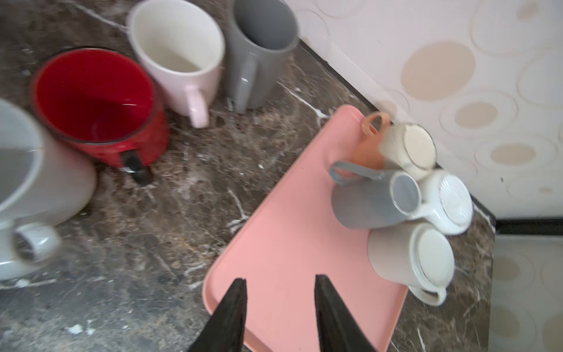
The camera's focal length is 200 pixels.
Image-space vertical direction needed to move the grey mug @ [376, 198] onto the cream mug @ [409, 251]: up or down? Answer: Down.
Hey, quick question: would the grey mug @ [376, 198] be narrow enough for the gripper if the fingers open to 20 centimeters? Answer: Yes.
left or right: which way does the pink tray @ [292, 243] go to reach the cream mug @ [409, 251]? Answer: Right.
